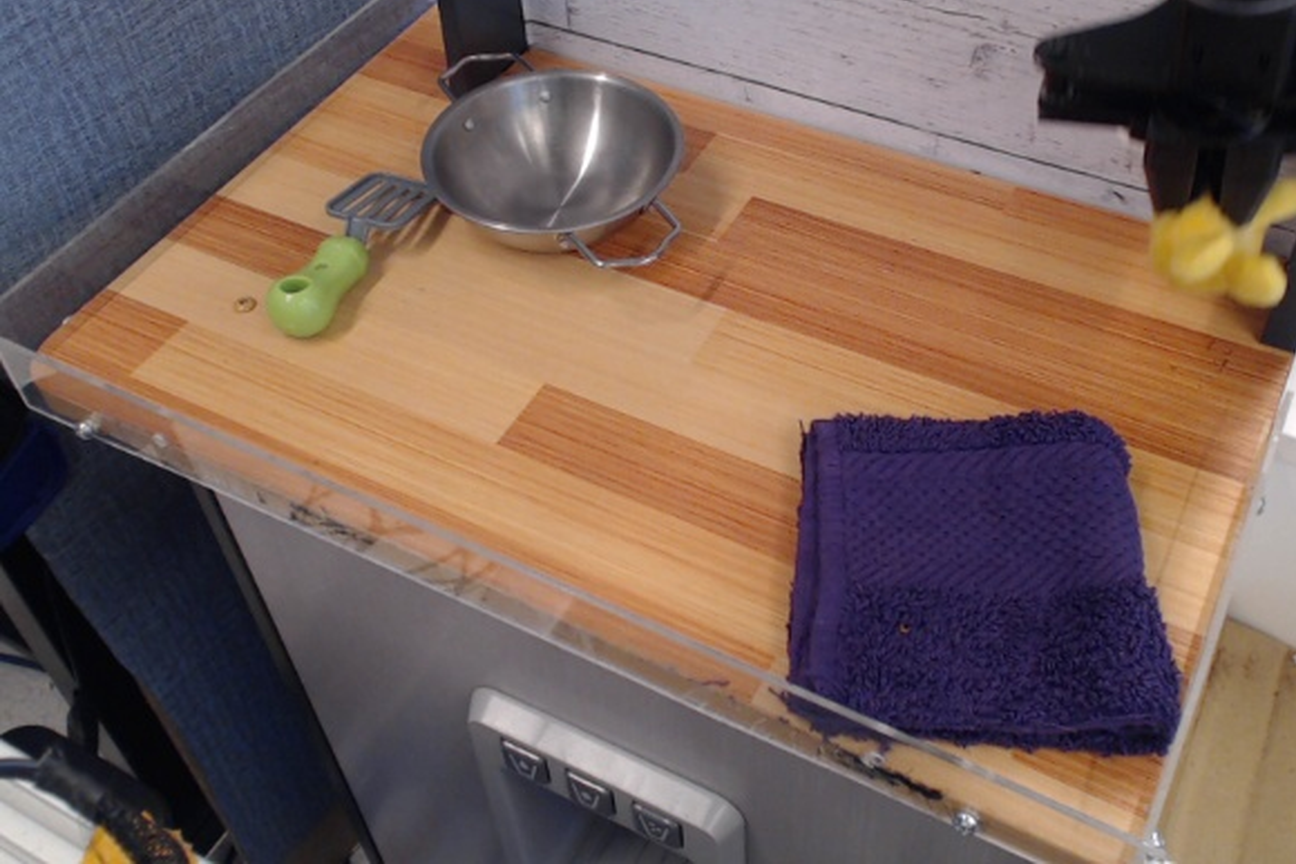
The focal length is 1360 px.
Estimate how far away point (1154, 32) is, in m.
0.382
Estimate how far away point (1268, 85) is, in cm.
36.0
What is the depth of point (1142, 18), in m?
0.385
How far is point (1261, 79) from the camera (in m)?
0.359
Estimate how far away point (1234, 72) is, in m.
0.359
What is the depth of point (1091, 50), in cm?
38.4
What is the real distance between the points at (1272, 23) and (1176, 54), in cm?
2.7
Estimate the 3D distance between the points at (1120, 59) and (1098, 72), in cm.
0.7
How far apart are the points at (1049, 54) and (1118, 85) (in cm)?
2.7
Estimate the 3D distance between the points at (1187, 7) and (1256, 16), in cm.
2.0
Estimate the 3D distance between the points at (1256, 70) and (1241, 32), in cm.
1.5
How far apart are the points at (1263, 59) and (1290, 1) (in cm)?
2.9
